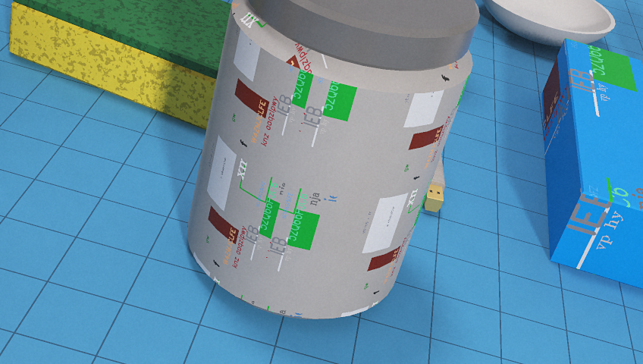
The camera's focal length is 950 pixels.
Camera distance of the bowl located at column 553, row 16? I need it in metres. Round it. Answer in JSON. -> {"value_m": 0.69}
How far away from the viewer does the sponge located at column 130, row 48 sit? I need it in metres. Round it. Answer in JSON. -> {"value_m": 0.44}
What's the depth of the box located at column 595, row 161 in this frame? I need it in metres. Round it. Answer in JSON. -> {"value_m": 0.44}
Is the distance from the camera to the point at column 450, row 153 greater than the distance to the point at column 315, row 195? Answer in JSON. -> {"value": true}
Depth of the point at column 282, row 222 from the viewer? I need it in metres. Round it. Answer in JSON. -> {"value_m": 0.33}
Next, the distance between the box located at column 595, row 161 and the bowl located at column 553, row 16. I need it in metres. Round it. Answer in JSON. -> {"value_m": 0.28}
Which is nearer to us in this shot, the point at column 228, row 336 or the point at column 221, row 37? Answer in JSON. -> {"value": "point at column 228, row 336"}
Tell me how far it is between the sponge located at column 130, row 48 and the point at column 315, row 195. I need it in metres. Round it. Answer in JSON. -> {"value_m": 0.17}
